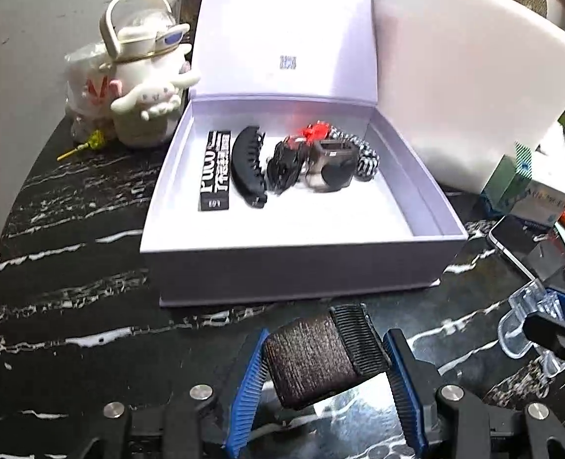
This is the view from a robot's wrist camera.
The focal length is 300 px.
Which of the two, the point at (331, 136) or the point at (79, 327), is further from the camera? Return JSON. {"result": "point at (331, 136)"}
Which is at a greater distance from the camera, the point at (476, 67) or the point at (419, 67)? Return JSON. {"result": "point at (419, 67)"}
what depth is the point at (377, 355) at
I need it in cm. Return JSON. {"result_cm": 8.6}
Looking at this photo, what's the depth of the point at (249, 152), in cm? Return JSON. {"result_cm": 30.6}
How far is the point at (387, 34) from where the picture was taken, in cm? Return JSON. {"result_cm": 29.9}
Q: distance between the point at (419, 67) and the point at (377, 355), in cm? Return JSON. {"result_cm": 32.4}
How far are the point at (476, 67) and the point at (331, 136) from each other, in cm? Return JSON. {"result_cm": 18.4}
